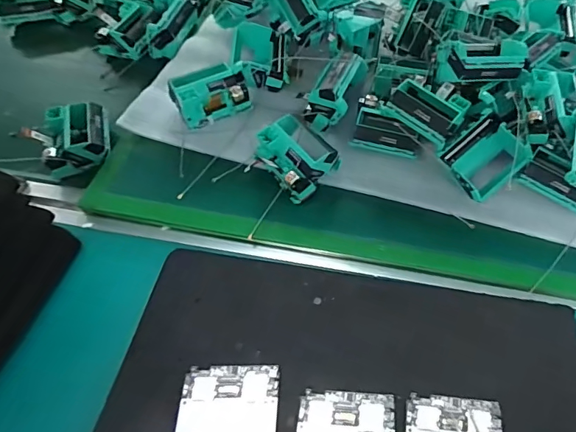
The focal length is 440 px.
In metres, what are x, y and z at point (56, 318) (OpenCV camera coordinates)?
(-0.183, 0.080, 0.400)

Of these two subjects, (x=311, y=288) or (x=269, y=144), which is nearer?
(x=311, y=288)

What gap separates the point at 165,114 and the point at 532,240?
390 millimetres

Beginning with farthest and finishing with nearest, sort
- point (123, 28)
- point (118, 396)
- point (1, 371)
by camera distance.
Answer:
point (123, 28) → point (1, 371) → point (118, 396)

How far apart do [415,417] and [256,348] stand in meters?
0.128

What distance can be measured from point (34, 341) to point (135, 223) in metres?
0.120

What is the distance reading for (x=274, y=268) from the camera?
1.253 feet

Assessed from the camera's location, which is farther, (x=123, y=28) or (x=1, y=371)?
(x=123, y=28)

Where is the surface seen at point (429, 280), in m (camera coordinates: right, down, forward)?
(0.129, 0.058, 0.391)

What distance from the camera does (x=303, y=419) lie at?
321 mm

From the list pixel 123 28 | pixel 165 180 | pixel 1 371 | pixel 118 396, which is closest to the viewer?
pixel 118 396

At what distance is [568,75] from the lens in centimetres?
37.5

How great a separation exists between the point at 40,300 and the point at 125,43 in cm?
31.3

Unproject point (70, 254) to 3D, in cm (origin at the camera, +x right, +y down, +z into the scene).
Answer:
(-18.4, 3.1, 42.2)

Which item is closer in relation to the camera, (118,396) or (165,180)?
(118,396)

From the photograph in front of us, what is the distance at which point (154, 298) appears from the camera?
0.381 meters

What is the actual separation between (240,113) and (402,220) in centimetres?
20.7

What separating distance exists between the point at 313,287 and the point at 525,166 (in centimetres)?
22.3

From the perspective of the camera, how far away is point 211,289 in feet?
1.240

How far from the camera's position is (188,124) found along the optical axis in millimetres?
460

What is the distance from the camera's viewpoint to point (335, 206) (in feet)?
1.401

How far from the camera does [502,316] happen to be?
0.345 meters

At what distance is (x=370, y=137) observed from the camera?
16.41 inches
